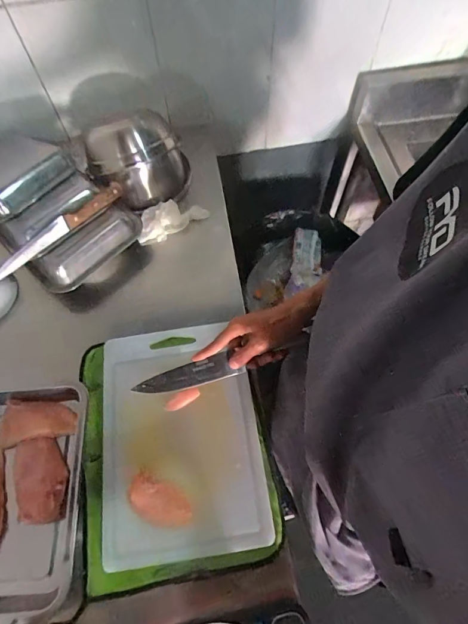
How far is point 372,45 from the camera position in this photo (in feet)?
2.726

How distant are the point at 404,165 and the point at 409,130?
90 millimetres

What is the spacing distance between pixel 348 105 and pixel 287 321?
2.484ft

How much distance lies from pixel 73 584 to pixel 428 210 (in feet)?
2.076

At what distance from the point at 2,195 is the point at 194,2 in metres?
0.504

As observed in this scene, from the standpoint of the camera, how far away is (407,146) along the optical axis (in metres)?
1.006

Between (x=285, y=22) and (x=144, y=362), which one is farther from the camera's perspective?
(x=285, y=22)

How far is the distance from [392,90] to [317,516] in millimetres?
965

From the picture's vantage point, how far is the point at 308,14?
80.9 cm

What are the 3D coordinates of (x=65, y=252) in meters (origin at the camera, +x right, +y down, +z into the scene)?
(-0.300, -0.107, 0.653)

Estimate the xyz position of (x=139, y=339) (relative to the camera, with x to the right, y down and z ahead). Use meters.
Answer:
(-0.168, 0.049, 0.651)

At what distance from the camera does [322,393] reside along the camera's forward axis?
0.354m

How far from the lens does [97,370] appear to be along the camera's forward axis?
63.0cm

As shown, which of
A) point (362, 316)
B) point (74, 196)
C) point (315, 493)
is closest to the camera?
point (362, 316)

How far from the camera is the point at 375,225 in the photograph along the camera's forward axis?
1.230ft

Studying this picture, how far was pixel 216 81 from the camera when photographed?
958 mm

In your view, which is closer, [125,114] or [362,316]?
[362,316]

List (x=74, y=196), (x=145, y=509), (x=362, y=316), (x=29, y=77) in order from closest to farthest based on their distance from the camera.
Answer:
(x=362, y=316), (x=145, y=509), (x=74, y=196), (x=29, y=77)

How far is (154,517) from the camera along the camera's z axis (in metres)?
0.517

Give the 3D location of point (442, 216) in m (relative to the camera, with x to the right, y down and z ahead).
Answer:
(0.163, -0.075, 0.287)

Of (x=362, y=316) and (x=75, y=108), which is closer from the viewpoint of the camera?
(x=362, y=316)

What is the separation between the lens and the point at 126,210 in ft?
2.412

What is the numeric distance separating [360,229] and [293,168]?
1.648ft
